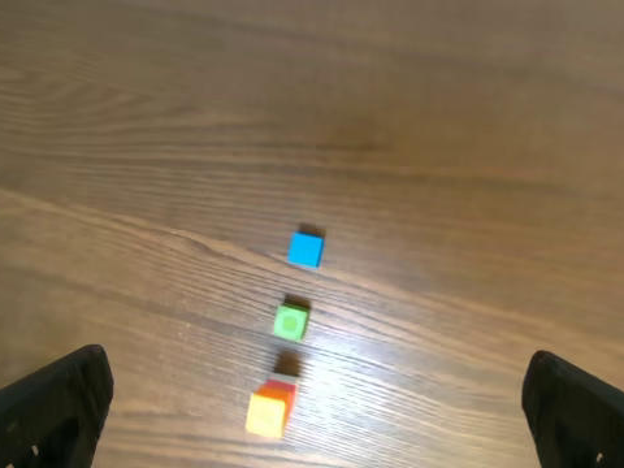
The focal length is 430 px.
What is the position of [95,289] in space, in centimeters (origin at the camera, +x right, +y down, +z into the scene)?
(-20.9, 5.4, 41.1)

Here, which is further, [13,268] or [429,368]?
[13,268]

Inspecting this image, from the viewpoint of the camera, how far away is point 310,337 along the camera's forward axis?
382mm

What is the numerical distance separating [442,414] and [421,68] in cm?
30.9

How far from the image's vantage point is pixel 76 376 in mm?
85

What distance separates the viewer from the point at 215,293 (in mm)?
395

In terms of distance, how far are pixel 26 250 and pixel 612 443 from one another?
1.600ft

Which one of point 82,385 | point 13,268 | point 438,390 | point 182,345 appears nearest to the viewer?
point 82,385

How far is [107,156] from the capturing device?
421 mm

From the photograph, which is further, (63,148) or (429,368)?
(63,148)

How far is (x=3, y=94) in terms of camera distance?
0.439 m

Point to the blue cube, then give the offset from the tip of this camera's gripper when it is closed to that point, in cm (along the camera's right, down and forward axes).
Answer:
[306, 250], offset (-0.6, -1.8, 26.5)

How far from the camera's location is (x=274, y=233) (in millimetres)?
395

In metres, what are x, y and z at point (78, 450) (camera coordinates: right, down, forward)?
(-0.048, 0.045, 0.087)

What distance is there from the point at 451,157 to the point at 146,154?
0.948 feet

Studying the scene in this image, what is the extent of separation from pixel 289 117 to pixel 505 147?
0.197 metres

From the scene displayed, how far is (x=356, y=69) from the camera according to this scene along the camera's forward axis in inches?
15.60

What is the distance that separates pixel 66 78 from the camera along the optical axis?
0.431 m
